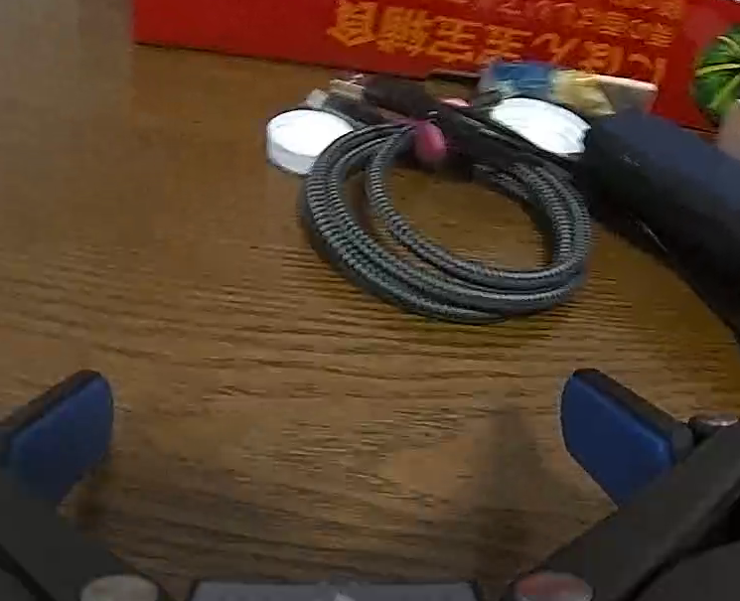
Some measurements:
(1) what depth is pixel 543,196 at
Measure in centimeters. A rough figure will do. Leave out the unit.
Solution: 24
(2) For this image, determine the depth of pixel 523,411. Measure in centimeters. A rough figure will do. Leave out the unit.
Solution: 19
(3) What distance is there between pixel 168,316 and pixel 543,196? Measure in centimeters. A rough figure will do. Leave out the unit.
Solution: 13
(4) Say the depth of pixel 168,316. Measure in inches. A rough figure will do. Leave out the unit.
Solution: 8
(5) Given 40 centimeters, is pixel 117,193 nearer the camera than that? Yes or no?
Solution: Yes
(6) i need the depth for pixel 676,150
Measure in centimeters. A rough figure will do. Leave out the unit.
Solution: 24
